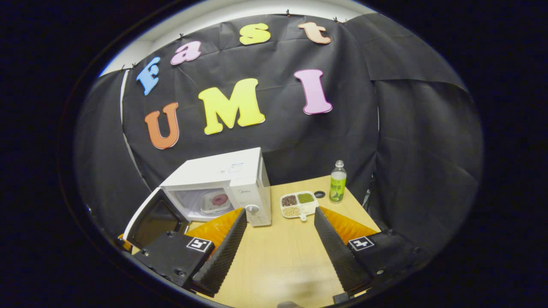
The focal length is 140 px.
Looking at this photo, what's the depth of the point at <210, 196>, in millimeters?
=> Around 636mm.
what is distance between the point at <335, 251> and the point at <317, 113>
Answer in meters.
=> Around 0.773m.
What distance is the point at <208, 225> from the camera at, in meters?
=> Around 0.098m.
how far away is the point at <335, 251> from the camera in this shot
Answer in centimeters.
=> Around 7.1cm.
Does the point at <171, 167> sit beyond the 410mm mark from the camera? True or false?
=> True.
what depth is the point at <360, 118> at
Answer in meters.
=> Around 0.722m.
